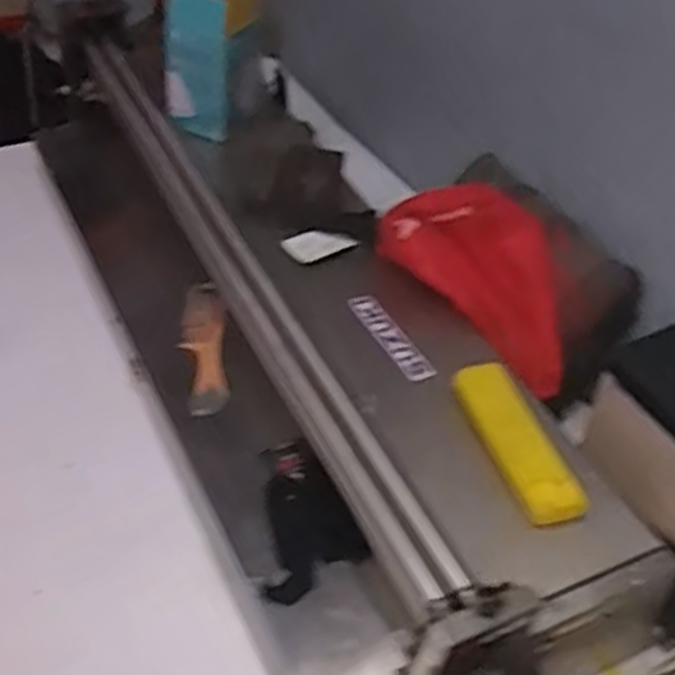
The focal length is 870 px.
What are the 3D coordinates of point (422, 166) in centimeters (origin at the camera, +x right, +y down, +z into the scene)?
(16.7, -33.6, 171.8)

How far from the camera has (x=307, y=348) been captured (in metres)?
0.87

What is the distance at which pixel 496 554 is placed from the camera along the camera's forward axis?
2.739 ft

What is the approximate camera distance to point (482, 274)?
98.6 cm

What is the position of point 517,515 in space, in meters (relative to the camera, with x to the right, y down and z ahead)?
(0.169, 0.168, 0.836)

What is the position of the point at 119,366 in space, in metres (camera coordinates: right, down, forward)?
(-0.279, 0.037, 1.099)

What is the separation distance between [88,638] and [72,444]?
0.780 feet

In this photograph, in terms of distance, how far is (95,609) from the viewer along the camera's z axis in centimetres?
92.6

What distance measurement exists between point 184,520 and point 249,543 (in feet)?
0.34

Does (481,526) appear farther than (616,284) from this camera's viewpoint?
No

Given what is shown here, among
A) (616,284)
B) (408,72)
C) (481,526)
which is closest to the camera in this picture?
(481,526)

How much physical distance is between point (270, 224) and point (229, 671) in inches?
19.92

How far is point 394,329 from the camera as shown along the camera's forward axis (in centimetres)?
97.6

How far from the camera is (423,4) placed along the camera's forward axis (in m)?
1.46

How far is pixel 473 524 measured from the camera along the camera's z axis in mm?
843

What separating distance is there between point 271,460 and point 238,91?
21.74 inches

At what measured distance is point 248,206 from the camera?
1.05 meters

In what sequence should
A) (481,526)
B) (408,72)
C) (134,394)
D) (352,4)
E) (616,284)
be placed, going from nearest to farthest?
(481,526)
(616,284)
(134,394)
(352,4)
(408,72)

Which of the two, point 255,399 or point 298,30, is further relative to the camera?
point 298,30

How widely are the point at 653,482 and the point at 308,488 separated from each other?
461 mm

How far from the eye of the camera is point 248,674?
91.2 centimetres

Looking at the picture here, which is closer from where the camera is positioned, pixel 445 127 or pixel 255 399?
pixel 255 399

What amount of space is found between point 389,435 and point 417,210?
0.26 metres
